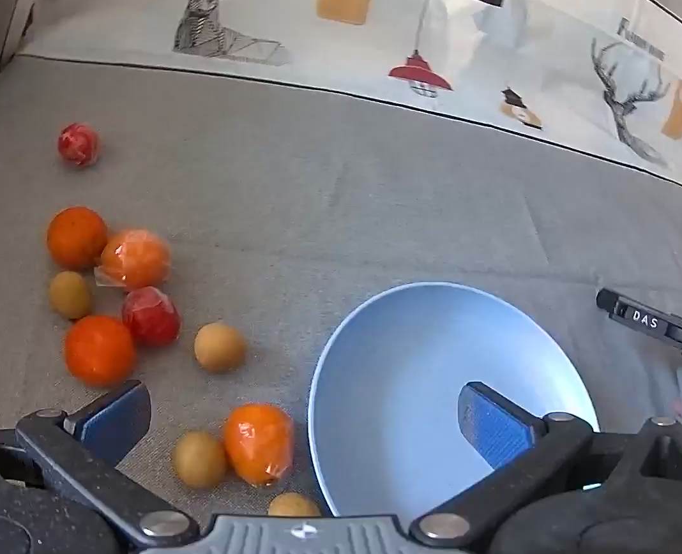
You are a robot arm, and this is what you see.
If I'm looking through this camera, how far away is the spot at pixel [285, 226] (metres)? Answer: Close to 0.334 m.
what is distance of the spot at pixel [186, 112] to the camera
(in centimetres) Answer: About 37.2 cm from the camera.
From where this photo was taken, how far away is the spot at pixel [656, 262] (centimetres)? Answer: Depth: 46.8 cm.
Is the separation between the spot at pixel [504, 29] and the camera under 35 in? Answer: Yep
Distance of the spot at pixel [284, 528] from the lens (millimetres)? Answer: The spot at pixel [284, 528] sits about 60 mm away.
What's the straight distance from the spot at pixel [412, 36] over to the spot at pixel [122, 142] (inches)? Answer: I'd say 14.3 in.
